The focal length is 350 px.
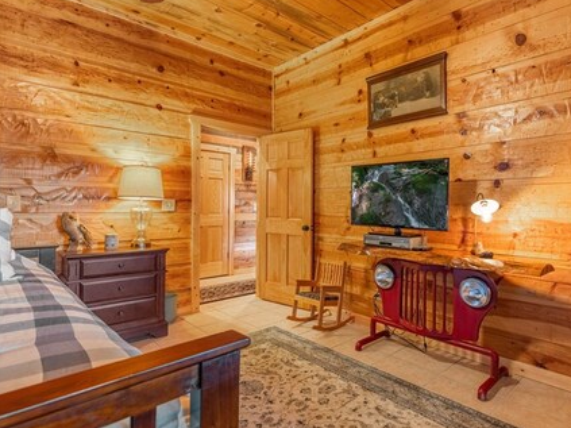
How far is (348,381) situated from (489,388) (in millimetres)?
830

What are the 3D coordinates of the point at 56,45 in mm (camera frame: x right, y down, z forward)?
(-1866, -1399, 3058)

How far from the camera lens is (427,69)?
2695 millimetres

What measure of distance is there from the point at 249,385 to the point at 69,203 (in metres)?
2.17

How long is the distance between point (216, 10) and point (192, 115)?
1.04 metres

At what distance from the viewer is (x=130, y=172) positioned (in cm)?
315

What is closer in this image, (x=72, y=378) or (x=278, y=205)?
(x=72, y=378)

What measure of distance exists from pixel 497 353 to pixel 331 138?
2358mm

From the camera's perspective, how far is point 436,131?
266cm

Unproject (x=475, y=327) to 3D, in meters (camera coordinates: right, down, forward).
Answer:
(1.20, 0.71, 2.10)

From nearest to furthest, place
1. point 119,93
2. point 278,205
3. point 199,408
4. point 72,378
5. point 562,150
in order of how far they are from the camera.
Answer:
point 72,378
point 199,408
point 562,150
point 119,93
point 278,205

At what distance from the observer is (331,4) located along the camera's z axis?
114 inches

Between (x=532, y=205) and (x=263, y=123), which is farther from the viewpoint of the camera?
(x=263, y=123)

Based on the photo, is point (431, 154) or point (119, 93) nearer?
point (431, 154)

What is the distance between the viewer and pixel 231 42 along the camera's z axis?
12.1 ft

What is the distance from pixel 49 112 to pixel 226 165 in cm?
270

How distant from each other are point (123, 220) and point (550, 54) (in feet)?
11.8

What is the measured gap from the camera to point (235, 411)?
83 cm

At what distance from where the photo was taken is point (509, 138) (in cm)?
223

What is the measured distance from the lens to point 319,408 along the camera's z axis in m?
1.94

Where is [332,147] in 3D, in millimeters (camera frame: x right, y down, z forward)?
(507, -685, 3553)

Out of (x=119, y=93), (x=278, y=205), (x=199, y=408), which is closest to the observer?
(x=199, y=408)

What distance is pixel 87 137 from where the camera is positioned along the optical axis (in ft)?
10.6
